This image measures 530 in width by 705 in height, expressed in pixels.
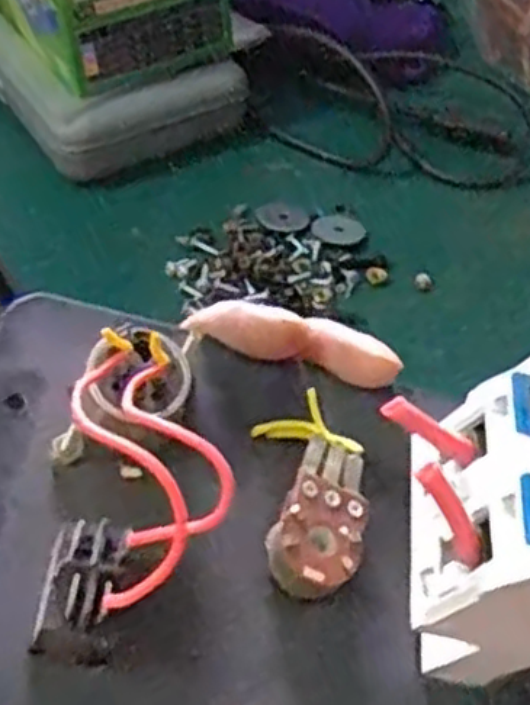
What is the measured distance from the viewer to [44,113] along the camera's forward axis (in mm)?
485

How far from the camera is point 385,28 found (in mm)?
629

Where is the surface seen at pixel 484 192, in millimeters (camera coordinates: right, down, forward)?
(130, -95, 524)

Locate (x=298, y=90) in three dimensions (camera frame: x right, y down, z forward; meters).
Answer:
(0.021, -0.165, 0.555)

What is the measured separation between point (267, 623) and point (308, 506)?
0.023 meters

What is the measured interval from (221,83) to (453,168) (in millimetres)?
151

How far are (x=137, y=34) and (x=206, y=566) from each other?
37.3cm

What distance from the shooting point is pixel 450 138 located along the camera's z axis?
556 mm

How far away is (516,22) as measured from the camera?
23.83 inches

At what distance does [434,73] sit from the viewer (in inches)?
23.49

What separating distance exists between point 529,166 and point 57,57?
0.290m

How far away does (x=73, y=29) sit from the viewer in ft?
1.547

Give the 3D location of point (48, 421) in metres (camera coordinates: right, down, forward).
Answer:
(-0.043, 0.013, 0.193)

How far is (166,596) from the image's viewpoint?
0.186 meters

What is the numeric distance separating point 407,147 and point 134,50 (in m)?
0.177

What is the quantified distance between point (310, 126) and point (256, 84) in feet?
0.145

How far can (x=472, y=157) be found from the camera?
0.547m

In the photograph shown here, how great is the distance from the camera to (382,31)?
2.046 feet
